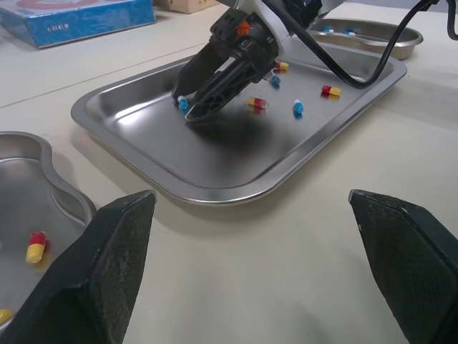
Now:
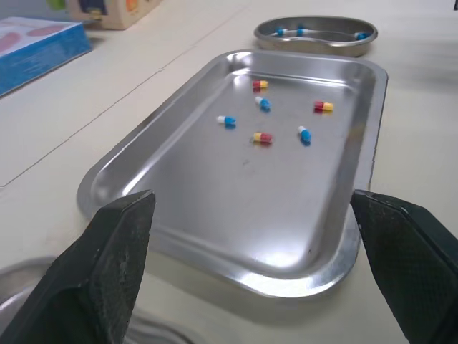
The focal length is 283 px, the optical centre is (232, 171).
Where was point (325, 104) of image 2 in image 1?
[333, 88]
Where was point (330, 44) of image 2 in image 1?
[367, 42]
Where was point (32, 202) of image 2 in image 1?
[49, 109]
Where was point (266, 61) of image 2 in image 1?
[296, 49]
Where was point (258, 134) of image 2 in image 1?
[253, 98]
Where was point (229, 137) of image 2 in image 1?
hidden
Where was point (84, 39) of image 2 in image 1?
[150, 12]
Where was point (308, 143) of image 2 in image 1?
[299, 115]
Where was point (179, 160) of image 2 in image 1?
[176, 105]
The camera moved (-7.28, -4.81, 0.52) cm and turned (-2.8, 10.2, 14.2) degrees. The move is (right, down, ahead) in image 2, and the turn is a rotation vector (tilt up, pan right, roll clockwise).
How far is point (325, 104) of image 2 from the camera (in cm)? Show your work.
Match in image 1: (333, 88)
Lens distortion: small
Corrected for the turn = (333, 88) rotated by (2.8, -10.2, -14.2) degrees = (257, 61)
Shift in x = 257 - 325 = -68 px
Pixels from centre = 257 - 232 = 25 px
Depth = (focal length * move right - pixels from centre * move ahead) / shift = (283 * (-7.28) - 25 * 0.52) / (-68) = (-2060.24 - 13) / (-68) = -2073.24 / (-68) = 30.5 cm
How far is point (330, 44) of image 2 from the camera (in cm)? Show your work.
Match in image 1: (367, 42)
Lens distortion: small
Corrected for the turn = (367, 42) rotated by (2.8, -10.2, -14.2) degrees = (277, 10)
Shift in x = 277 - 330 = -53 px
Pixels from centre = 277 - 232 = 45 px
Depth = (focal length * move right - pixels from centre * move ahead) / shift = (283 * (-7.28) - 45 * 0.52) / (-53) = (-2060.24 - 23.4) / (-53) = -2083.64 / (-53) = 39.3 cm
